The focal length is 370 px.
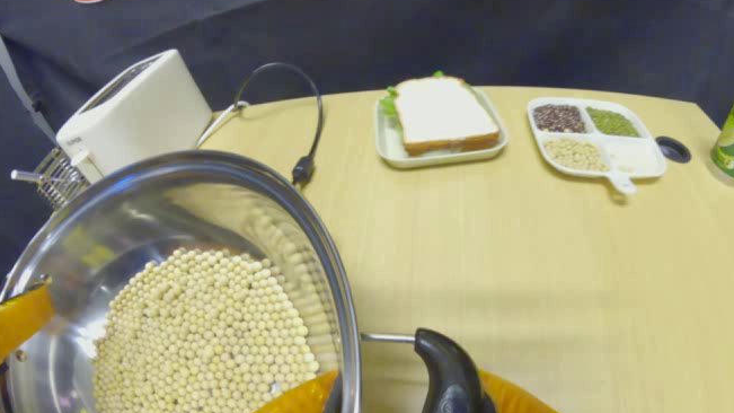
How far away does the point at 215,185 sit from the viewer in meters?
0.195

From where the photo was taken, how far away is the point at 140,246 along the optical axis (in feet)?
0.731

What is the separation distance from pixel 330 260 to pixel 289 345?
0.078 metres

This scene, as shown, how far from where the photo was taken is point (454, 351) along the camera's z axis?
110 mm

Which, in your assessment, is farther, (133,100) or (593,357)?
(133,100)

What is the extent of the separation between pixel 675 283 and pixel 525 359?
173mm

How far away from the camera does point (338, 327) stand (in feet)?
0.386

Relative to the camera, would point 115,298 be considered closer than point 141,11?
Yes

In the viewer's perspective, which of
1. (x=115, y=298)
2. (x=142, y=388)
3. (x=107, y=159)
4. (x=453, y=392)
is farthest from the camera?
(x=107, y=159)

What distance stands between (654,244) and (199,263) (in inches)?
15.50

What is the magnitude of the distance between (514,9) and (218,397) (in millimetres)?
661

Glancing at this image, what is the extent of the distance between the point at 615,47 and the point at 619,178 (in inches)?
15.18

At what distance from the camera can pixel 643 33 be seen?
437 mm

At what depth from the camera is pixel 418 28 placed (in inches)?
20.89

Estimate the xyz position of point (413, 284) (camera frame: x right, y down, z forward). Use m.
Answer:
(0.039, 0.075, 0.297)

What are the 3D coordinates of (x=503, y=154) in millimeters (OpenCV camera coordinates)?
(155, -70, 390)

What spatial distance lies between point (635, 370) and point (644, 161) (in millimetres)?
271

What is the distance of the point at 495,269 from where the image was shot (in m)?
0.292

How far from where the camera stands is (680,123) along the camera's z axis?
38.0 cm

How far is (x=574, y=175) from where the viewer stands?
0.349 metres

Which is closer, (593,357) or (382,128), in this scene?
(593,357)

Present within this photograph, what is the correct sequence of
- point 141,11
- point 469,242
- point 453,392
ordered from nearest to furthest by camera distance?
1. point 453,392
2. point 469,242
3. point 141,11

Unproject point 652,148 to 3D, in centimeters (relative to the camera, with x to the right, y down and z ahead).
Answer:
(34.5, -9.1, 33.8)
